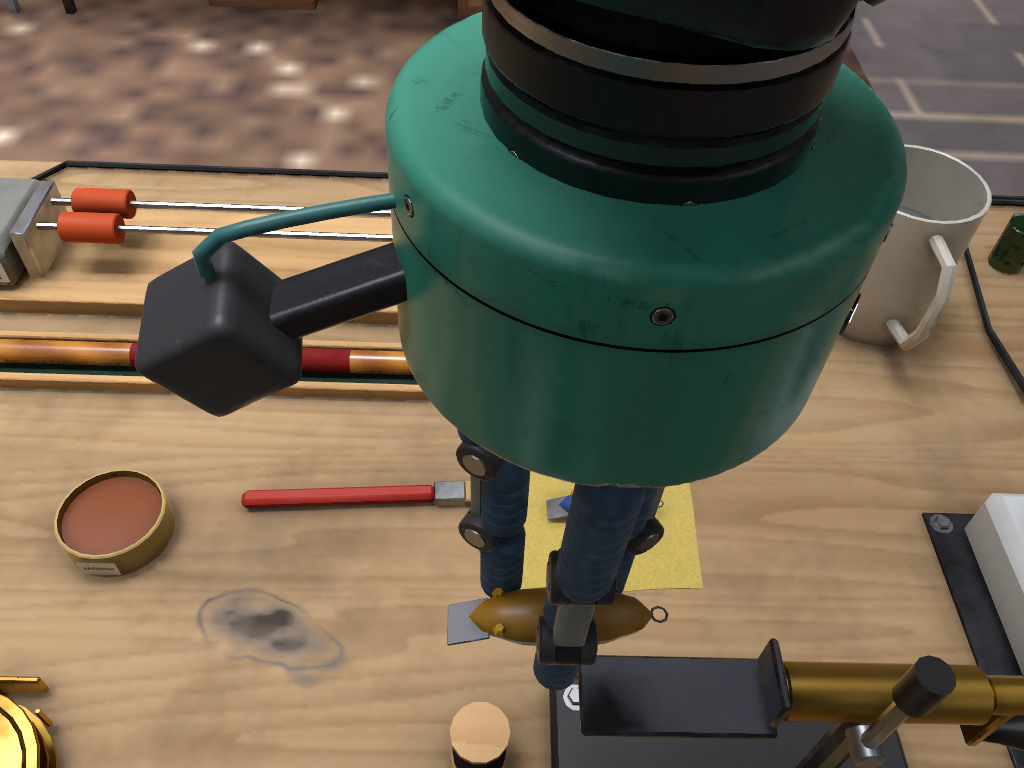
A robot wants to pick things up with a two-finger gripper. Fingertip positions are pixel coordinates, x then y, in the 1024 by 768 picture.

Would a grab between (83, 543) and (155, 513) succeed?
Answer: No

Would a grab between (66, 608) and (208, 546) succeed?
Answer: No

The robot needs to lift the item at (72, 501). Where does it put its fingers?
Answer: [[50, 564], [185, 495]]

